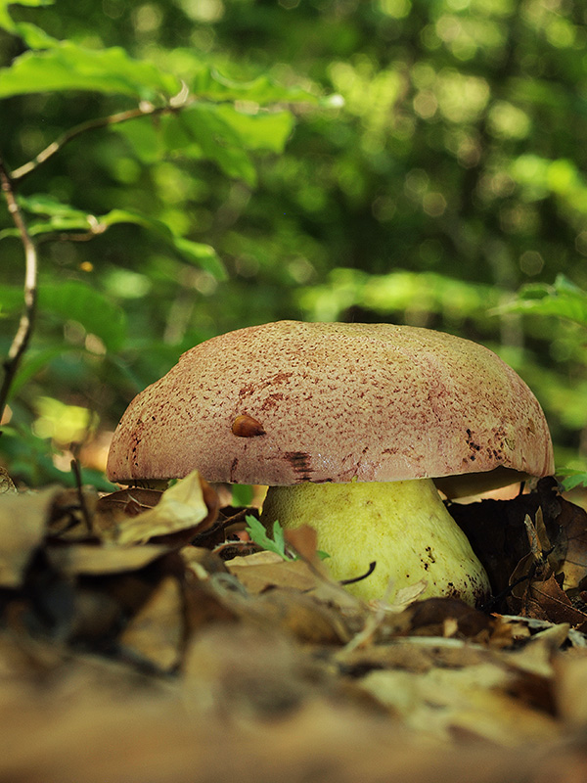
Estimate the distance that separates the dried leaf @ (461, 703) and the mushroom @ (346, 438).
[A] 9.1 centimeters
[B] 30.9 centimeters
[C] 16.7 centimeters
[A]
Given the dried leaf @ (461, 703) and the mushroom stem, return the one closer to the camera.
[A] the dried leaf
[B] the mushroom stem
[A]
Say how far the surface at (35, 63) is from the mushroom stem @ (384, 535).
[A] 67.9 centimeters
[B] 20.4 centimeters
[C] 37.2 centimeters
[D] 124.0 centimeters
[B]
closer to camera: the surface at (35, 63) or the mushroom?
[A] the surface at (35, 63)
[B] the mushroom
[B]
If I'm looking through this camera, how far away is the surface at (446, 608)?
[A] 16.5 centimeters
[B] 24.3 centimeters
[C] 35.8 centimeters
[B]
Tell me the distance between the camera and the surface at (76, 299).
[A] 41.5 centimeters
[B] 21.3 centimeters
[A]
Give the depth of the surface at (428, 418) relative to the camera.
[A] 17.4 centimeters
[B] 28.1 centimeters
[B]
